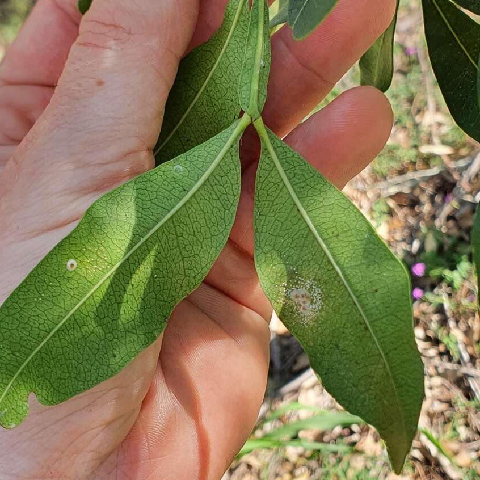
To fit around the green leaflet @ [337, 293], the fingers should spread 29 mm.
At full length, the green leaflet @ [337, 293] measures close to 78 mm.
